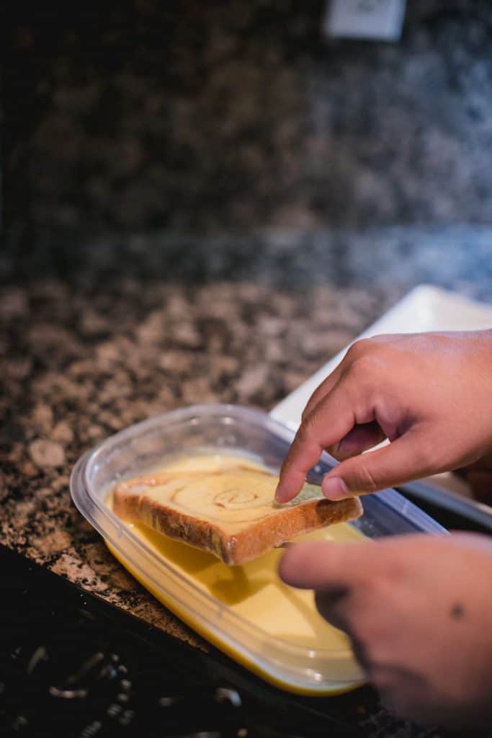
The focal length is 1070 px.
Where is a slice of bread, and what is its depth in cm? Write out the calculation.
Location: (225, 509)
Opposite edges: (113, 500), (359, 516)
Apparent size = √((359 - 113)² + (516 - 500)²) = 247 px
Physical size ≈ 12.5 cm
Distance = focal length · physical size / apparent size = 1070 · 12.5 / 247 = 54.1 cm
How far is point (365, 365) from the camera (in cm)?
53.6
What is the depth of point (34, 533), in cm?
58.3
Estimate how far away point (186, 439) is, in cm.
64.5
